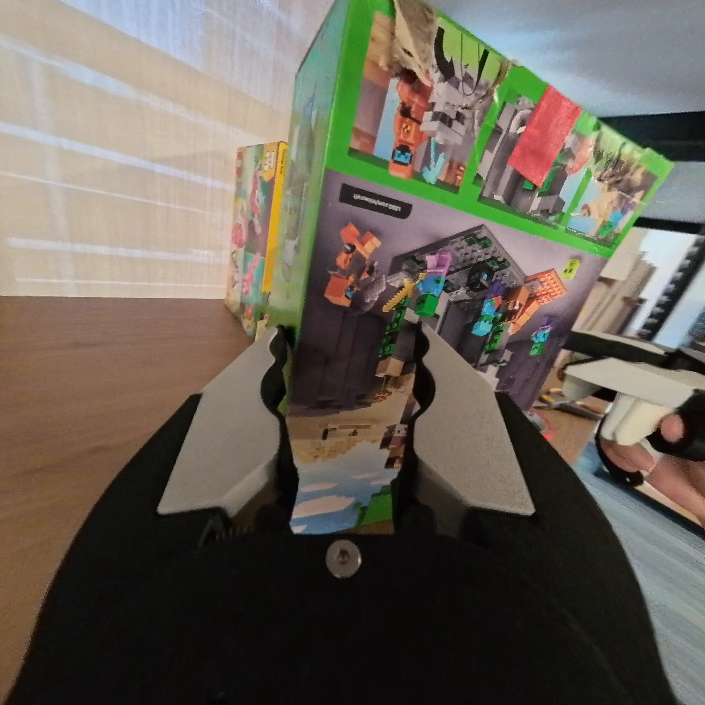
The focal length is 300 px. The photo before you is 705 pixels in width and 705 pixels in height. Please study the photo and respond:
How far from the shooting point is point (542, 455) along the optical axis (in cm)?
7.2

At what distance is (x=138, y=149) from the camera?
429mm

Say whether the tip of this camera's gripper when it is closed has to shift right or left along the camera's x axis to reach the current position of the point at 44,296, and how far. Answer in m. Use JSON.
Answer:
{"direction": "left", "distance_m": 0.445}

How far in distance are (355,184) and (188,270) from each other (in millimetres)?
530

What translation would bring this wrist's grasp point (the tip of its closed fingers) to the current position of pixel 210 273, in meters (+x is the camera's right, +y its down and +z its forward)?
(-0.272, -0.136, 0.413)

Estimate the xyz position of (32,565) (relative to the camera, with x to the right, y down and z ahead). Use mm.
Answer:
(-163, 108, 150)

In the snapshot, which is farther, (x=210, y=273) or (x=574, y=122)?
(x=210, y=273)

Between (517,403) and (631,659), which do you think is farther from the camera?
(517,403)

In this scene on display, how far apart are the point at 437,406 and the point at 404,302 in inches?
2.62

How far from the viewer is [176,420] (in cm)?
8.2

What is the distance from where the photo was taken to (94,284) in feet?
1.510

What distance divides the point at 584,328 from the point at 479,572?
796 mm

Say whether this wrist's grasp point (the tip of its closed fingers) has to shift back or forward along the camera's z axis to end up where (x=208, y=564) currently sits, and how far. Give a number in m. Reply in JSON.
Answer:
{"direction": "back", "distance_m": 0.103}

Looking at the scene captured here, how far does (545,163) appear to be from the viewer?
137mm

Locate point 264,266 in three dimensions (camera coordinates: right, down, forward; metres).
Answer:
(-0.119, -0.116, 0.398)

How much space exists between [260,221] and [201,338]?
0.603ft

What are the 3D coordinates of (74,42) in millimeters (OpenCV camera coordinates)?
(-332, -371, 353)

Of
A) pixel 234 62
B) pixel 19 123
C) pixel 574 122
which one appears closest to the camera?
pixel 574 122

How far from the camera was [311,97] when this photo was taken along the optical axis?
11.8cm

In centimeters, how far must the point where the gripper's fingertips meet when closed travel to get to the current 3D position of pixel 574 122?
13.6

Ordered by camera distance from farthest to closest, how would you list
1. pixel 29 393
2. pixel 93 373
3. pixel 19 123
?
pixel 19 123 → pixel 93 373 → pixel 29 393

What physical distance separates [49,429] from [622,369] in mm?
405

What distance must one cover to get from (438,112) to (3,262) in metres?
0.566

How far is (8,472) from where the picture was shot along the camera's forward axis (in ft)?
0.627

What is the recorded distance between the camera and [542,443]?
0.245ft

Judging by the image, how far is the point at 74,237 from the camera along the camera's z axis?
42.3 centimetres

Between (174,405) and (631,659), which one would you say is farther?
(174,405)
